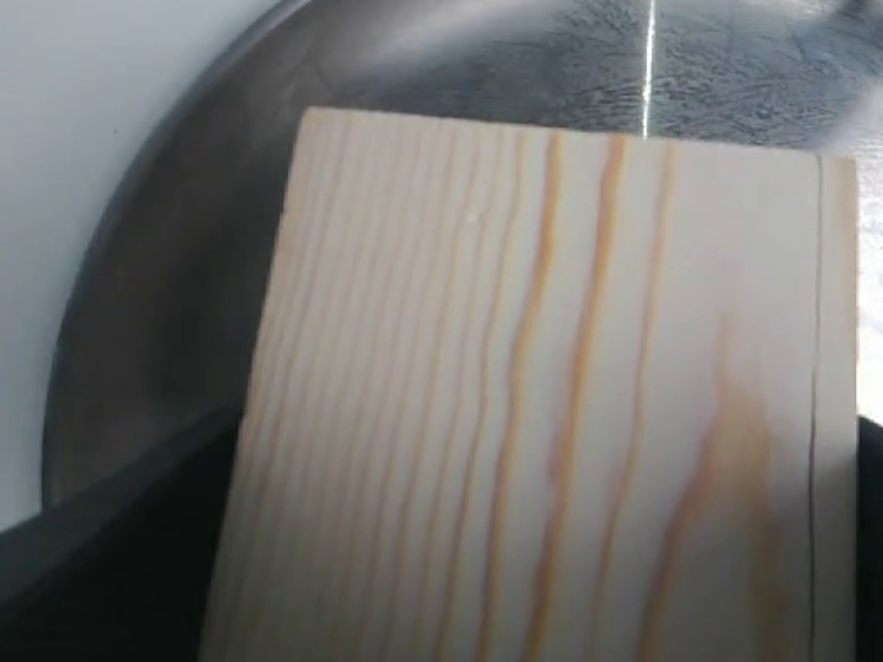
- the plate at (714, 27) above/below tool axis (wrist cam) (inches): up by 2.4
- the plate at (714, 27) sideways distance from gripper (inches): right by 1.7
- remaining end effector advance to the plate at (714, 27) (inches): 4.1
